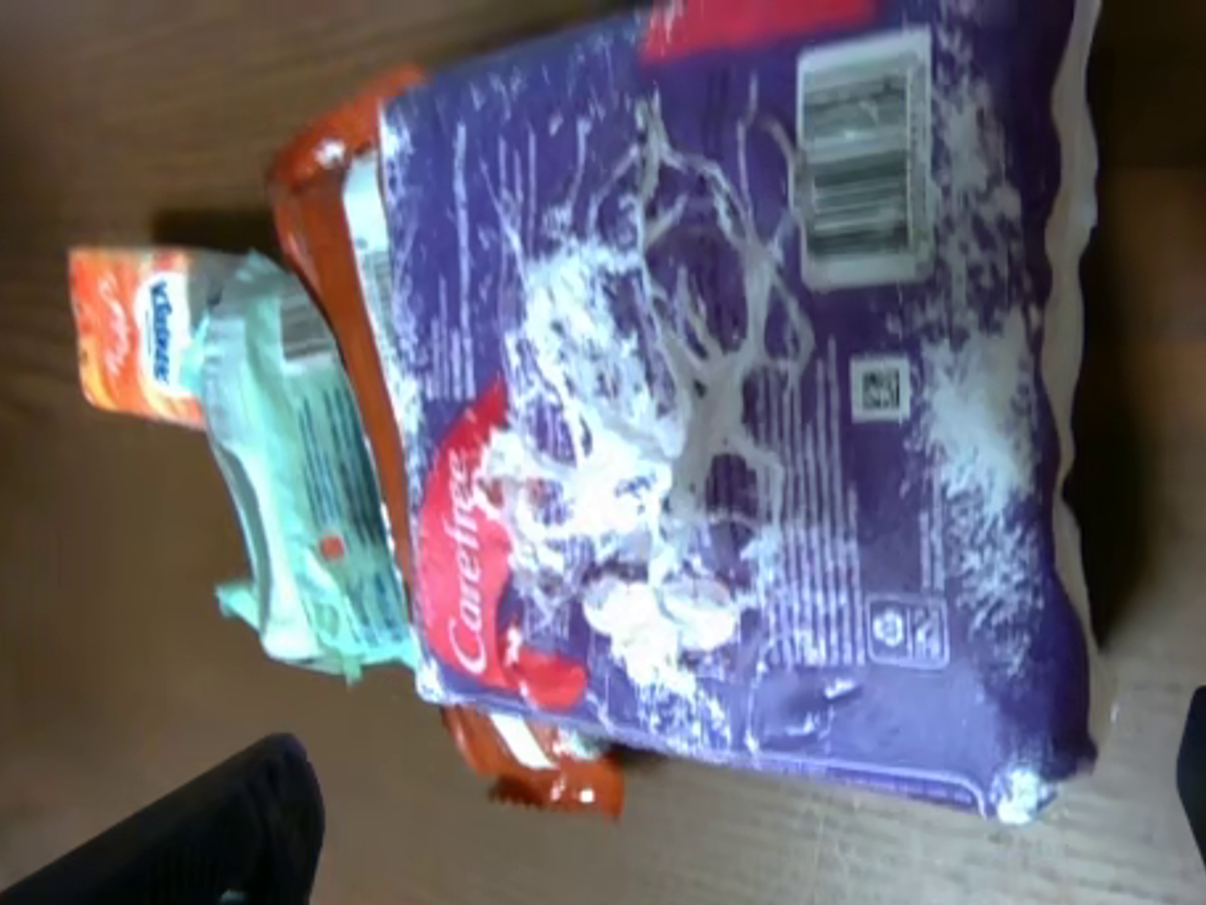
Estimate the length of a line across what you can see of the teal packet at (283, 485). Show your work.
True span ≈ 10.4 cm
Endpoints: (233, 276), (328, 669)
Apparent span = √((328 - 233)² + (669 - 276)²) = 404 px
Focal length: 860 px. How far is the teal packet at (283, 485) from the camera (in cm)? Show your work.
Distance from the camera = focal length · true span / apparent span = 860 · 10.4 / 404 = 22.1 cm
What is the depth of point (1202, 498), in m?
0.147
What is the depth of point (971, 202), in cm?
10.9
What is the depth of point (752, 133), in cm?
11.7
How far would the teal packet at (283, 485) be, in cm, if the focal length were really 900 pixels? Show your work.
Distance from the camera = focal length · true span / apparent span = 900 · 10.4 / 404 = 23.2 cm
